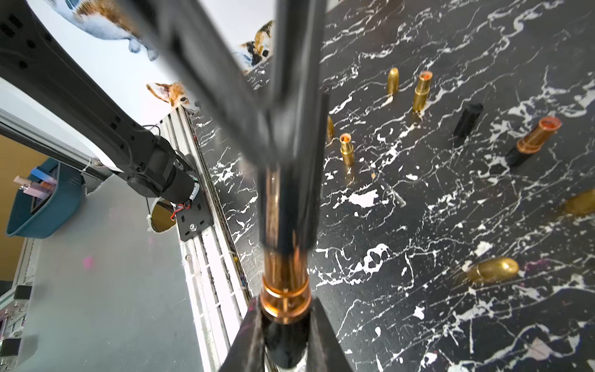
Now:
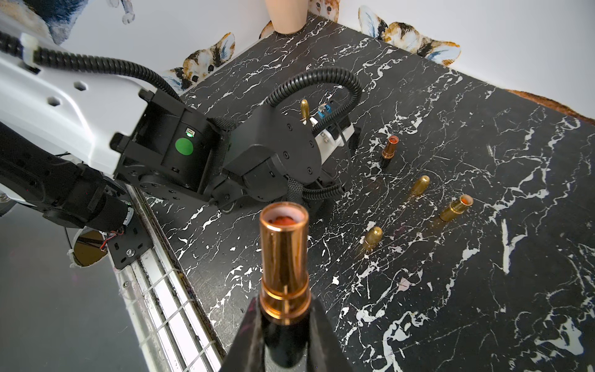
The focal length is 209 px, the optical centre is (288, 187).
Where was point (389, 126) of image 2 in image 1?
[528, 104]
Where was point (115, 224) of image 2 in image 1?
[182, 198]
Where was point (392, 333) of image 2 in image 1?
out of view
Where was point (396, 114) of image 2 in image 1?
[545, 86]
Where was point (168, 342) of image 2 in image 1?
[218, 325]
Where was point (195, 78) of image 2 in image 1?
[266, 53]
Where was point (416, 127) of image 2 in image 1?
[584, 106]
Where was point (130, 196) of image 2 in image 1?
[198, 172]
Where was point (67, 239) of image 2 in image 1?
[147, 206]
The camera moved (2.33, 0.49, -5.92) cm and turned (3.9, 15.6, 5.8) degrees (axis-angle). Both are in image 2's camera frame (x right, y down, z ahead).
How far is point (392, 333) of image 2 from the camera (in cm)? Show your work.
In image 1: out of view, so can't triangulate
Estimated depth ≈ 28.7 cm
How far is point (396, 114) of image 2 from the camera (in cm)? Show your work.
In image 1: (545, 86)
Lens distortion: small, but non-square pixels can throw off triangulation
Estimated depth ≈ 45.2 cm
